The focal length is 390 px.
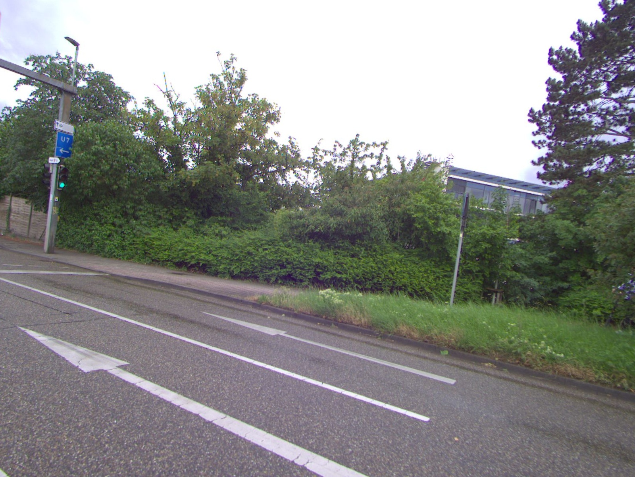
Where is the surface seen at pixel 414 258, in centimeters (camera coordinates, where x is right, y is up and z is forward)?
(348, -71, 1433)

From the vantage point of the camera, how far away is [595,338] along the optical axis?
729cm

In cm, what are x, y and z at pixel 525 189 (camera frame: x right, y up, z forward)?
(3348, 761, 6527)

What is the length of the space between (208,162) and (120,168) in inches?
141

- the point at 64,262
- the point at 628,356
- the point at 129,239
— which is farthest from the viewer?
the point at 129,239

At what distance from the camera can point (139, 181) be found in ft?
49.6

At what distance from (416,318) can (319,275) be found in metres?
6.97

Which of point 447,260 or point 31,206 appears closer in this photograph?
point 447,260

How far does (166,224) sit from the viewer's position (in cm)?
1561

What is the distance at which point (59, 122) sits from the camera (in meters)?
14.4

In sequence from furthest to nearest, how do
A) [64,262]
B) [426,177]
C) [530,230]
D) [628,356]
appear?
[426,177] > [530,230] > [64,262] > [628,356]

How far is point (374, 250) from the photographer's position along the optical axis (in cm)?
1428

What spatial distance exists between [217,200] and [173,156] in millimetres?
2944

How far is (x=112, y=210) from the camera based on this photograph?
49.7 ft

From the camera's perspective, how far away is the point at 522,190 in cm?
6478

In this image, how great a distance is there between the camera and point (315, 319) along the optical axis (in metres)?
8.49

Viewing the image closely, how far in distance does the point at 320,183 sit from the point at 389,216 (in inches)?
198

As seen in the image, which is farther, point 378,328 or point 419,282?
point 419,282

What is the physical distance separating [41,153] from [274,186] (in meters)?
11.5

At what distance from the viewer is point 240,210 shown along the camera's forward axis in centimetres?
1677

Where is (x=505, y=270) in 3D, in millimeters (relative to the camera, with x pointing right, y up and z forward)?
(6773, -1104, 14483)

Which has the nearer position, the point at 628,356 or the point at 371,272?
the point at 628,356

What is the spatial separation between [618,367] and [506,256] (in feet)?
25.0
